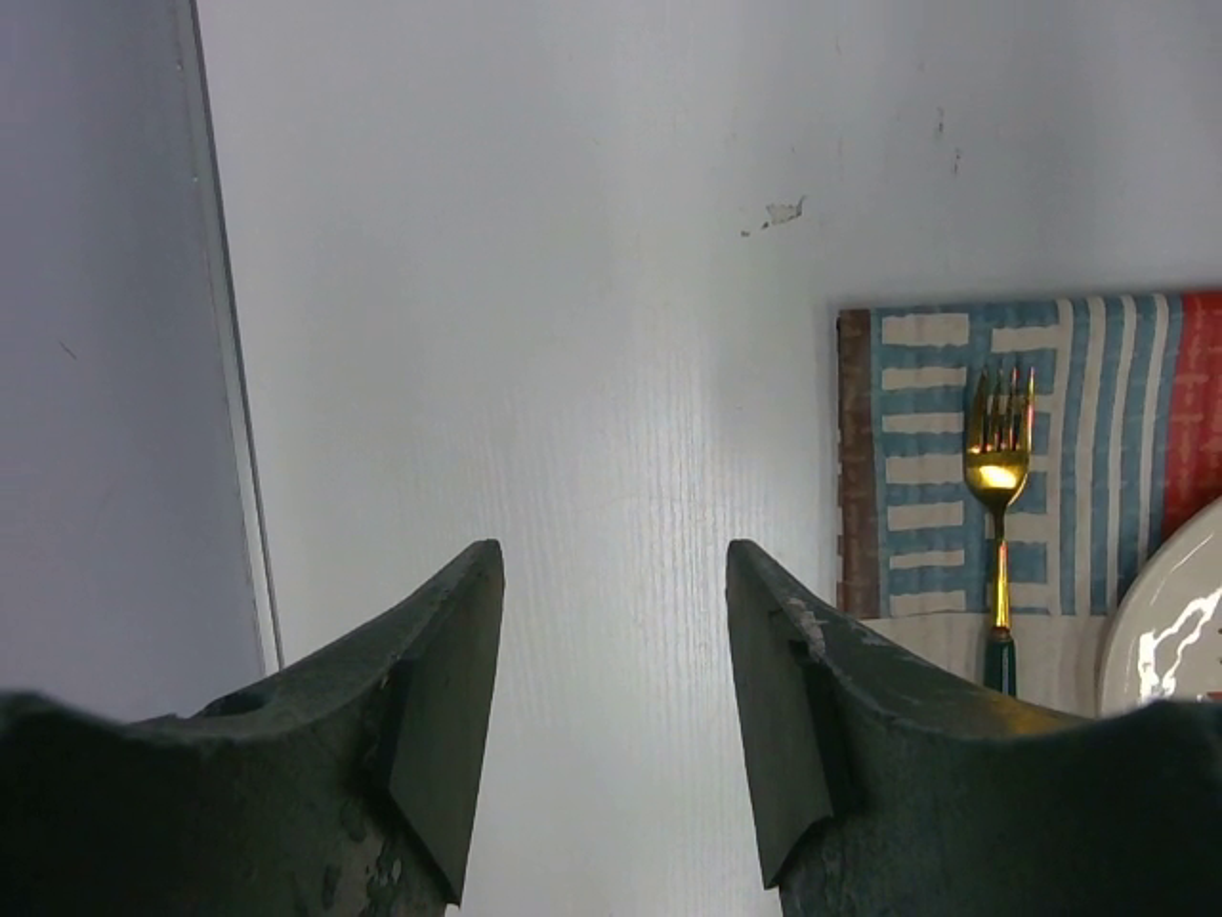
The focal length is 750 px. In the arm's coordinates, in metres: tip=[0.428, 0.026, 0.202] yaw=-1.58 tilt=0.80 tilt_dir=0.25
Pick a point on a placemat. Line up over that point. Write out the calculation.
Placemat: at (1127, 463)
Where the gripper would land: (721, 453)
Error right in the picture ~ 0.158 m
Error up in the picture ~ -0.001 m
Picture right, in the arm's axes = (cos(yaw), sin(yaw)) = (cos(-1.58), sin(-1.58)) = (-0.009, -1.000)
Picture up, in the arm's axes = (-sin(yaw), cos(yaw)) = (1.000, -0.009)
Move = error right * picture right + error up * picture up = 0.158 * (-0.009, -1.000) + (-0.001) * (1.000, -0.009) = (-0.002, -0.158) m
New position = tip + move = (0.428, 0.026) + (-0.002, -0.158) = (0.426, -0.132) m
Length of the move = sqrt((-0.002)**2 + (-0.158)**2) = 0.158 m
Lined up before the move (within 0.02 m)? 0.158 >= 0.02, so no
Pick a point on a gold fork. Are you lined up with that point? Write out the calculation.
Gold fork: at (1003, 409)
Where the gripper would land: (721, 453)
Error right in the picture ~ 0.111 m
Error up in the picture ~ 0.020 m
Picture right, in the arm's axes = (cos(yaw), sin(yaw)) = (cos(-1.58), sin(-1.58)) = (-0.009, -1.000)
Picture up, in the arm's axes = (-sin(yaw), cos(yaw)) = (1.000, -0.009)
Move = error right * picture right + error up * picture up = 0.111 * (-0.009, -1.000) + 0.020 * (1.000, -0.009) = (0.019, -0.111) m
New position = tip + move = (0.428, 0.026) + (0.019, -0.111) = (0.447, -0.085) m
Length of the move = sqrt(0.019**2 + (-0.111)**2) = 0.113 m
Lined up (within 0.02 m)? 0.113 >= 0.02, so no
